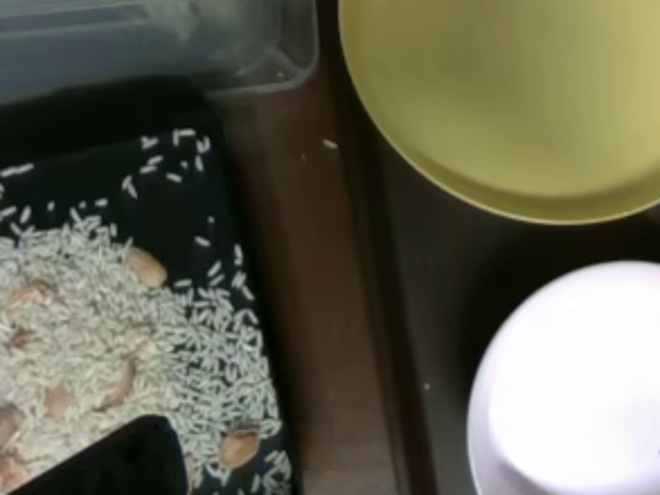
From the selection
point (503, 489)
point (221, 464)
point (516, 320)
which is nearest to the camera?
point (516, 320)

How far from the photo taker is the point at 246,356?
304 millimetres

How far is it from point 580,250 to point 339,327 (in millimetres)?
105

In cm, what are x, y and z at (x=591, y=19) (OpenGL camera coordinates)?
(11.6, 10.2, -30.5)

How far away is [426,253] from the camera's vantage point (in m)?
0.304

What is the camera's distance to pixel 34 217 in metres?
0.319

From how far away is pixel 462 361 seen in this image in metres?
0.299

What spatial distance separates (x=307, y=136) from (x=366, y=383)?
0.105 metres

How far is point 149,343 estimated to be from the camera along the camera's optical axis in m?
0.306

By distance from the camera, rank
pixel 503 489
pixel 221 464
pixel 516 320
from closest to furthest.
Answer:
pixel 516 320
pixel 503 489
pixel 221 464

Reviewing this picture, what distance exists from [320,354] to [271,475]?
0.049 m

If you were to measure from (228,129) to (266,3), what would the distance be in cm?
5.9

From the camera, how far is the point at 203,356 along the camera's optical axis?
30.6 cm

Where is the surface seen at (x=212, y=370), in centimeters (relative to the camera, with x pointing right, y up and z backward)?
(-4.3, -4.7, -30.5)

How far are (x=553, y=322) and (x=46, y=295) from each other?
0.195 m

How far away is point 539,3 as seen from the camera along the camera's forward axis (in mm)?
308

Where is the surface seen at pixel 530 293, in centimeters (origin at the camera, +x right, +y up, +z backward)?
(8.4, -2.0, -29.9)

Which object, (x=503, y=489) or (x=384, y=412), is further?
(x=384, y=412)

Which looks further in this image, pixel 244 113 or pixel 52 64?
pixel 244 113

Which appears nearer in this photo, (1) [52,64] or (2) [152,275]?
(1) [52,64]

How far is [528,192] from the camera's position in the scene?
300 mm

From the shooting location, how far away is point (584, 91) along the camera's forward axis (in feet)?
0.992

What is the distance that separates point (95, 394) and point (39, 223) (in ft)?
0.235
